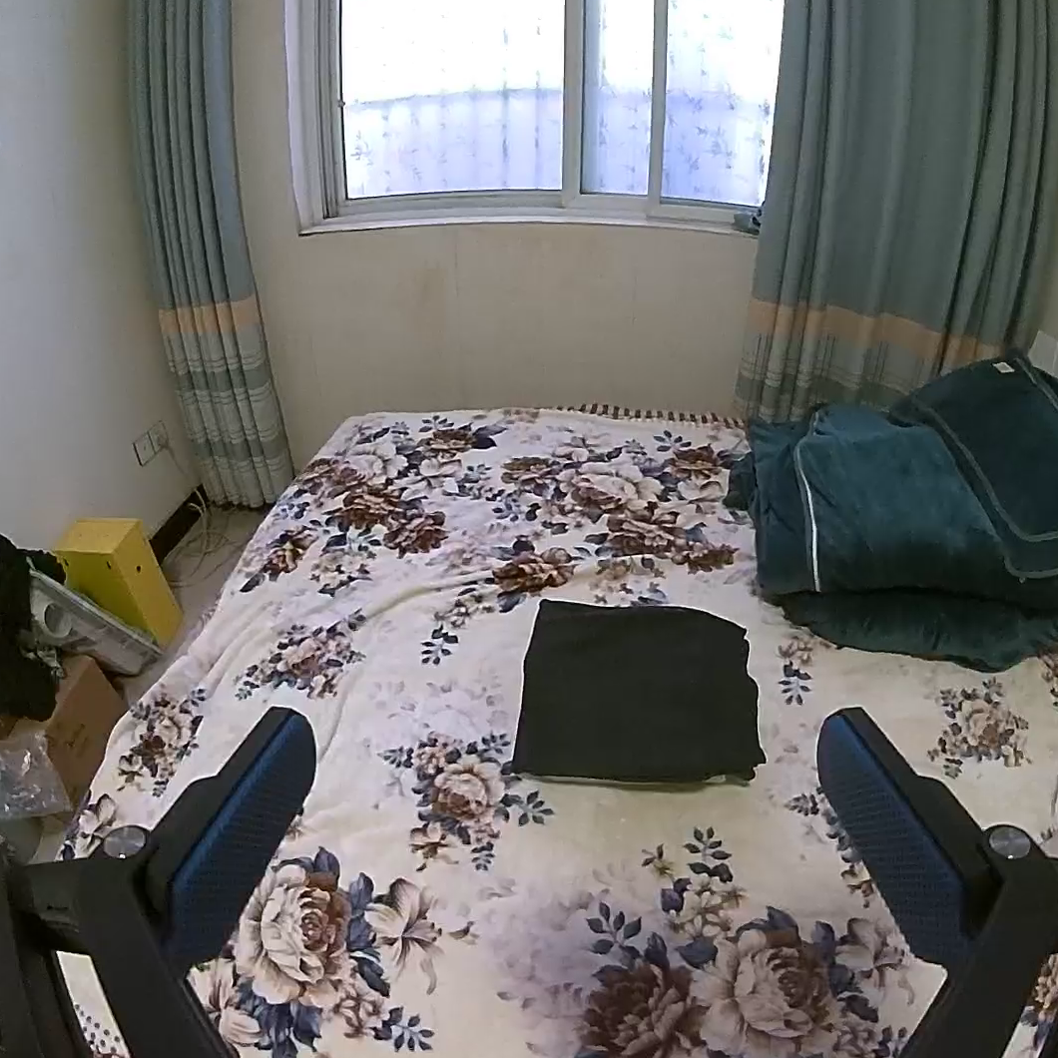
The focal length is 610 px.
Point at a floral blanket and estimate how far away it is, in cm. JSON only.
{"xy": [466, 954], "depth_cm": 56.6}
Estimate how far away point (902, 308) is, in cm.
141.1
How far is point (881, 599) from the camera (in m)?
0.920
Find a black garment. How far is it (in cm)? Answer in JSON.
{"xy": [633, 693], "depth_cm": 76.9}
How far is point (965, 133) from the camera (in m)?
1.061
